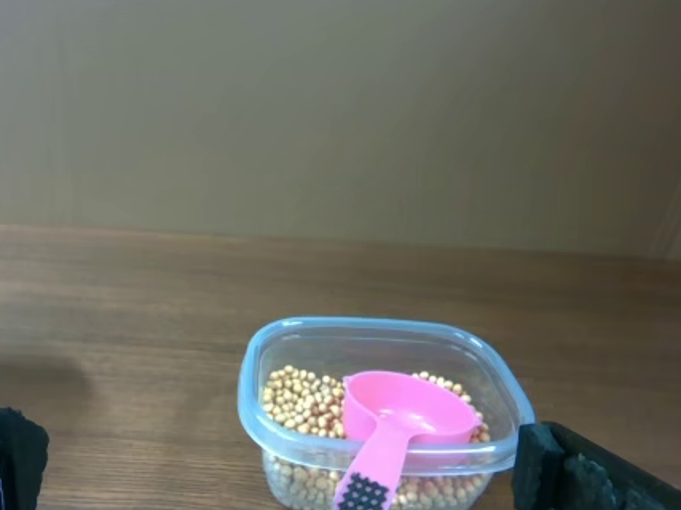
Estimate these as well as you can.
**Question:** Estimate the camera's range to the plain beige wall located at (255, 98). Round it.
**Answer:** Depth: 0.56 m.

**Question:** Tell me how far into the scene the point at (417, 200) sits, measured from the camera. Round it.
**Answer:** Looks like 0.64 m.

**Question:** Say which is nearer to the lens: the point at (176, 325) or the point at (187, 144).
**Answer:** The point at (176, 325) sits closer.

**Question:** Are the camera and the point at (91, 110) separated by more than 0.2 m? (Y/N)
**Answer:** Y.

